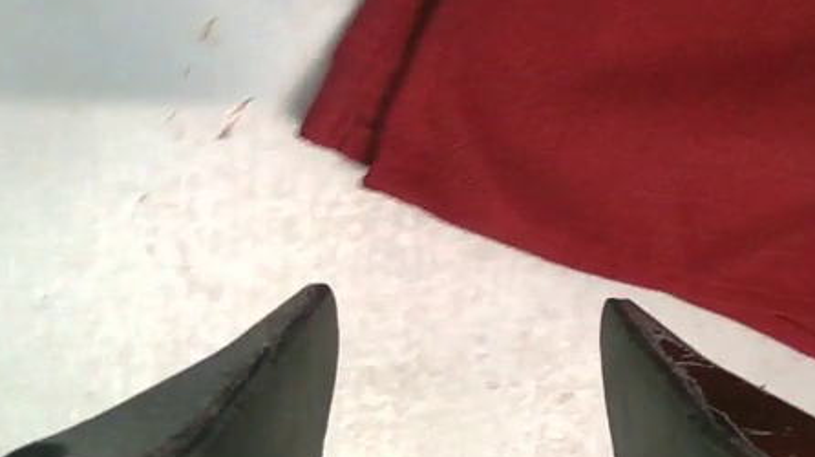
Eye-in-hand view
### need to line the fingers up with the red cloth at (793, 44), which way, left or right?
right

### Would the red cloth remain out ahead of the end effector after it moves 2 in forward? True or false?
true

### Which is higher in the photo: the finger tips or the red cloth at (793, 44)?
the red cloth at (793, 44)

